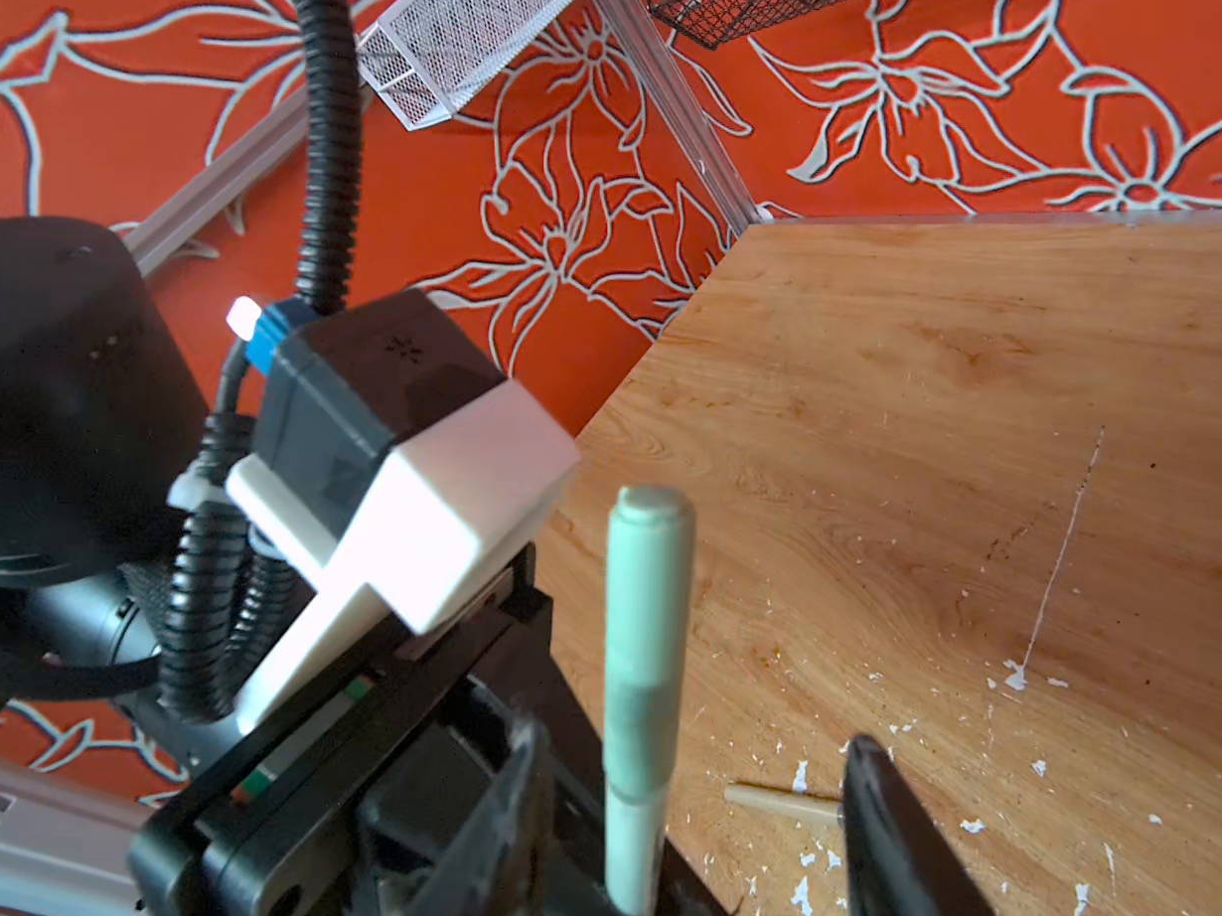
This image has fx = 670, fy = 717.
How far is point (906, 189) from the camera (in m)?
0.732
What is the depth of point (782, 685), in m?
0.454
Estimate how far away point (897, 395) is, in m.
0.570
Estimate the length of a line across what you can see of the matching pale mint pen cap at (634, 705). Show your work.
Real size ≈ 1.1 cm
Opposite edges: (605, 703), (680, 709)
Size in pixels = √((680 - 605)² + (709 - 703)²) = 75 px
